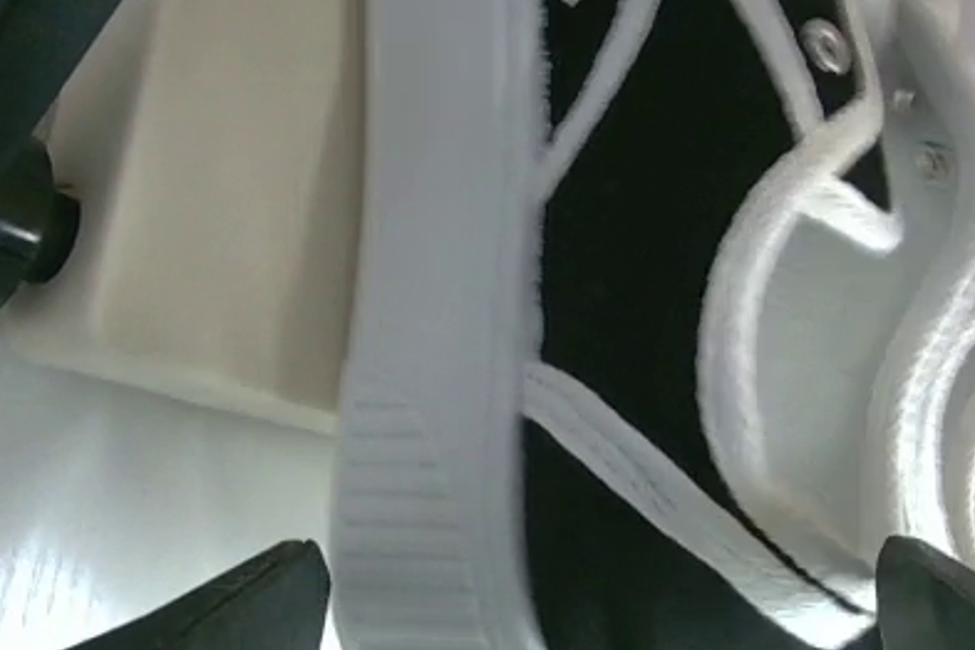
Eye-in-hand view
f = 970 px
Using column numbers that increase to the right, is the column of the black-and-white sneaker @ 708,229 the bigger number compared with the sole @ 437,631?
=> Yes
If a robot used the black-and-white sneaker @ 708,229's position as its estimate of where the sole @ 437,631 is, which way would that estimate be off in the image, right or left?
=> Right
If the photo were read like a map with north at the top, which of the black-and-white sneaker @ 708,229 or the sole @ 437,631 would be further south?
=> The sole
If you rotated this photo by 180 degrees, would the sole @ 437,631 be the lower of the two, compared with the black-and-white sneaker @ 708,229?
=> No
